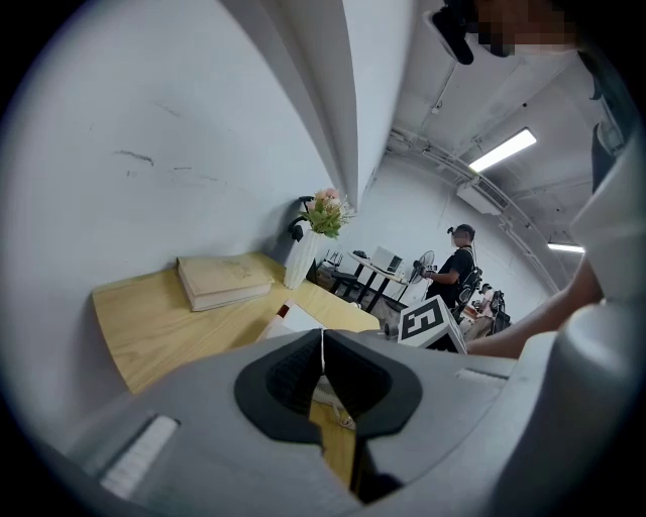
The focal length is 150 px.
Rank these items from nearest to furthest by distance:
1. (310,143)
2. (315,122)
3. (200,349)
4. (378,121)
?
(200,349) → (315,122) → (310,143) → (378,121)

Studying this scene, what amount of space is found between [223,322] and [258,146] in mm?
499

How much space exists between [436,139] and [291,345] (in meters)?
3.685

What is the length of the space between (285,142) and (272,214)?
0.310 metres

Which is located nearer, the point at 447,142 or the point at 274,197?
the point at 274,197

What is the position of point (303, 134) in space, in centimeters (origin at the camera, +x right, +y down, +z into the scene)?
(-8.6, -52.6, 55.4)

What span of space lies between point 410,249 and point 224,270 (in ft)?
12.461

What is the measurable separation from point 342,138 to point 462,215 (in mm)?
4077

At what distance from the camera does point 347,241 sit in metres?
3.638

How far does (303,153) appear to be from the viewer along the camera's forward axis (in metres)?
0.639

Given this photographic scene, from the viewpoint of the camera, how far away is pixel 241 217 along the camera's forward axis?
0.493 meters

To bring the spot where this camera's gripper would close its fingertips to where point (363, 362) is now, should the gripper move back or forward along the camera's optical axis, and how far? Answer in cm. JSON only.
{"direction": "back", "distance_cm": 4.3}

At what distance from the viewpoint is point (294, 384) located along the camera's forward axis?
7.2cm

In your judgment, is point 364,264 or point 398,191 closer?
point 364,264

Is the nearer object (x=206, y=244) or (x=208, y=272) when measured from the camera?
(x=208, y=272)

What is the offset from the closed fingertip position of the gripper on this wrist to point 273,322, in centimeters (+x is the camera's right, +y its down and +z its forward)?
(-9.7, 6.5, 13.9)

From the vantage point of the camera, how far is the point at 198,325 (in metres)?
0.230

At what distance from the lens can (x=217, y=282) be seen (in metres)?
0.301

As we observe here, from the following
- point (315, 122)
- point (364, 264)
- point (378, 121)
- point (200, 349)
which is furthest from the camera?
point (364, 264)

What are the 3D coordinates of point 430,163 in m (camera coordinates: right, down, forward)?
(2.574, -2.231, 2.864)

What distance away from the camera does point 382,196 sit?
11.024 feet

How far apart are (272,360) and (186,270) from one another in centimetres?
35.8

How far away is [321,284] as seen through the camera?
239.8 cm

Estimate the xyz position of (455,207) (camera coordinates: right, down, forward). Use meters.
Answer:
(3.318, -1.213, 3.000)

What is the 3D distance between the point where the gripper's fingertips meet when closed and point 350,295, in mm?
2888

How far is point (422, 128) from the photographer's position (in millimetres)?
1957

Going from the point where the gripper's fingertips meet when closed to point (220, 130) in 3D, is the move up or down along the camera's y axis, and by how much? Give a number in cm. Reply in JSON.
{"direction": "up", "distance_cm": 35.3}
